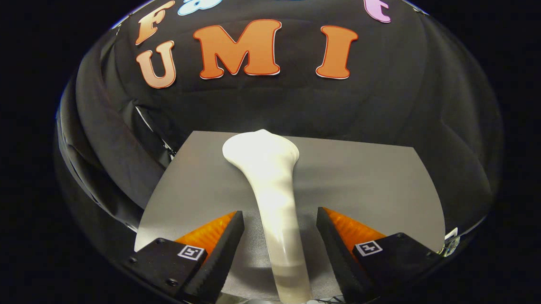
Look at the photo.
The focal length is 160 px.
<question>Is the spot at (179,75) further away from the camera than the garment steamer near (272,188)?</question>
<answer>Yes.</answer>
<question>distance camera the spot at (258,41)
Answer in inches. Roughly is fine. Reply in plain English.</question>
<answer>The spot at (258,41) lies at roughly 20 inches from the camera.</answer>
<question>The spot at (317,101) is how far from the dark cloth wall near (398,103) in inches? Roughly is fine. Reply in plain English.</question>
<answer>The dark cloth wall near (398,103) and the spot at (317,101) are 21 inches apart.</answer>
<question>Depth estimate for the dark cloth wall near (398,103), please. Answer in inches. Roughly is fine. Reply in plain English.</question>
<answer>The dark cloth wall near (398,103) sits 26 inches from the camera.</answer>
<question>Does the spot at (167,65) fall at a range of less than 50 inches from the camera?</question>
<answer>Yes.</answer>
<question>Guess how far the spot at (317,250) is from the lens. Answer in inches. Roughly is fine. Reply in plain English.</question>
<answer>In camera coordinates, the spot at (317,250) has a depth of 6 inches.</answer>
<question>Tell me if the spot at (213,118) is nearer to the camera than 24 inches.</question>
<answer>No.</answer>
